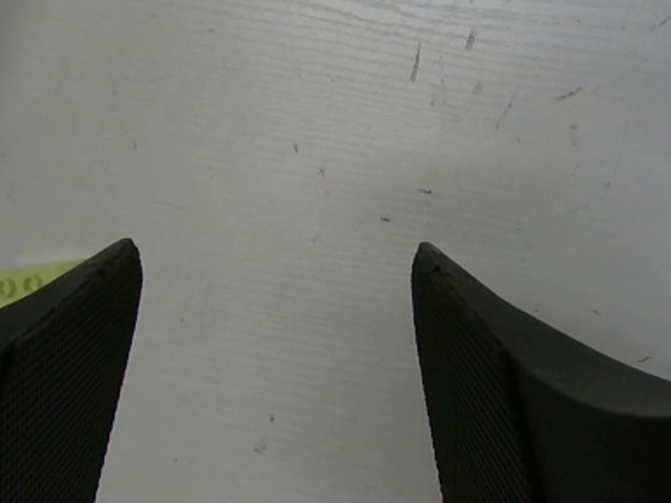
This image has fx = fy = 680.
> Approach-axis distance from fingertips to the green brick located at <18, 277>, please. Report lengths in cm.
9.3 centimetres
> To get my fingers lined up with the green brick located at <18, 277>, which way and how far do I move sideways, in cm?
Left by 13.5 centimetres
